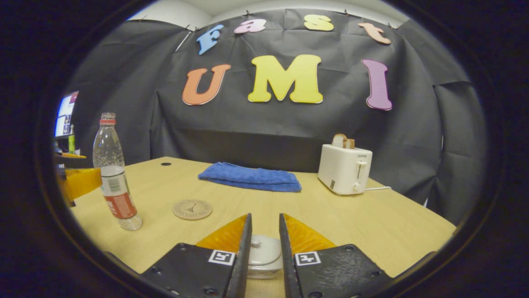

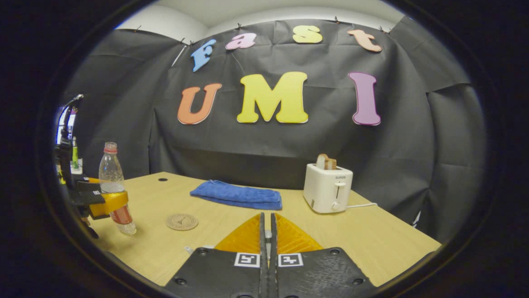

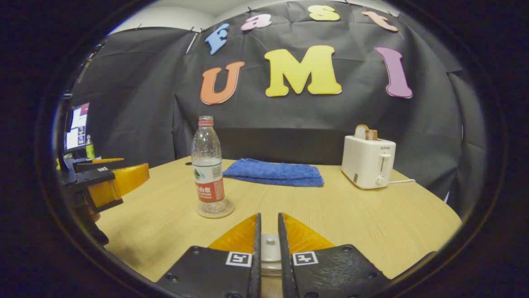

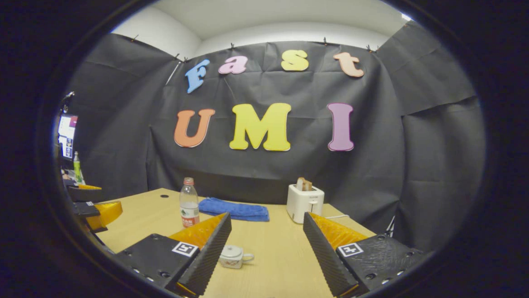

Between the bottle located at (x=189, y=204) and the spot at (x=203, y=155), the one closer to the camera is the bottle located at (x=189, y=204).
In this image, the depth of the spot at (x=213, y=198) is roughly 73 cm.
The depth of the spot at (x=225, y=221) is 12 cm.
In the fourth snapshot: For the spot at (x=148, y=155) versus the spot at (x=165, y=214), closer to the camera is the spot at (x=165, y=214).
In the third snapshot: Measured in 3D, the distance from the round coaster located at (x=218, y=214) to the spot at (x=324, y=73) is 70 cm.
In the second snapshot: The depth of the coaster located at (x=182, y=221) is 30 cm.
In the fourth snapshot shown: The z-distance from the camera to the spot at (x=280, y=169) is 77 cm.
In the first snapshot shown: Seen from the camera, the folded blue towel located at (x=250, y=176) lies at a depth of 48 cm.
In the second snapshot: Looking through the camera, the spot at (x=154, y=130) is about 81 cm away.
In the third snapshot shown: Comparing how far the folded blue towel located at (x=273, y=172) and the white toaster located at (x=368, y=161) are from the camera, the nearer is the white toaster.
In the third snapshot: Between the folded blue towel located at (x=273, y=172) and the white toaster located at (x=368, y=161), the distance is 31 cm.
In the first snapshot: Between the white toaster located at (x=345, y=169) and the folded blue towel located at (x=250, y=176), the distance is 31 cm.
